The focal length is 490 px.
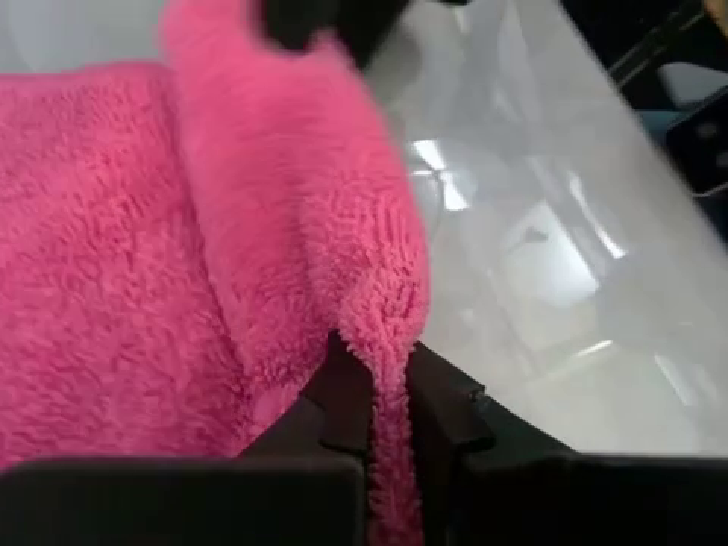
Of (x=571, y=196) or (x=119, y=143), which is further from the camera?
(x=571, y=196)

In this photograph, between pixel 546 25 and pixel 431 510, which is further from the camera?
pixel 546 25

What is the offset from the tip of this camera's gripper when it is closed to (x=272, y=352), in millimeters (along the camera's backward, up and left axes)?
(-1, 2, 24)

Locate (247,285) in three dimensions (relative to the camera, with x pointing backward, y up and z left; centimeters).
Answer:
(-11.6, -0.3, 2.8)

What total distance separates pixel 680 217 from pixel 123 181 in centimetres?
25.4

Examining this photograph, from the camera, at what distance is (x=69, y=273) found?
11.9cm

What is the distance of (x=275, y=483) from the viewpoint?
0.034 m

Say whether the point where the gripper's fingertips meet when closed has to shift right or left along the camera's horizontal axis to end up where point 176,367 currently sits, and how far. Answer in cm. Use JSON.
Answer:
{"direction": "left", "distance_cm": 4.9}

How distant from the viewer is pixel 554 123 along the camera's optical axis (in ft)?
0.757

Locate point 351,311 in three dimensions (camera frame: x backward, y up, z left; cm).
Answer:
(-9.7, -0.8, 0.3)

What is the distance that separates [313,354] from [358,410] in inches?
1.57

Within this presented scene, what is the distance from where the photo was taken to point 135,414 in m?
0.113

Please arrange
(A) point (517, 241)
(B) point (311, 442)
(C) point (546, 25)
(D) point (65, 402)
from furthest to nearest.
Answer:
1. (C) point (546, 25)
2. (A) point (517, 241)
3. (D) point (65, 402)
4. (B) point (311, 442)

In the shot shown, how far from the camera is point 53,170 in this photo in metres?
0.129

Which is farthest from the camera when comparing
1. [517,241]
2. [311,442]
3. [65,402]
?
[517,241]

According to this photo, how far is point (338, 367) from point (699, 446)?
6.62 inches

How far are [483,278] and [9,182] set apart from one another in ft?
0.466

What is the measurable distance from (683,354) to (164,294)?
0.199 m

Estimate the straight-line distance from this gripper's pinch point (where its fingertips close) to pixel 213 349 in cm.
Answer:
4.2

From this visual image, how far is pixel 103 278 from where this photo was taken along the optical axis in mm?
121

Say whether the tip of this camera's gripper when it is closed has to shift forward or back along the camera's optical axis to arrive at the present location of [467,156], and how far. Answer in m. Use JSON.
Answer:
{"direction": "forward", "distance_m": 0.079}

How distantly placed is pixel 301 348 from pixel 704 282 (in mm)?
215

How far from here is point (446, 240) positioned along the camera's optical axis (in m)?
0.164

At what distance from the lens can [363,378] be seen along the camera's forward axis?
8.2 cm

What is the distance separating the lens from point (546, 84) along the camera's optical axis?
243mm

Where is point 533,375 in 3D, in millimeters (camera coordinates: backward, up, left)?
(-158, -32, -53)

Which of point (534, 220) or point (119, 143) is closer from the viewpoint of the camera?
point (119, 143)
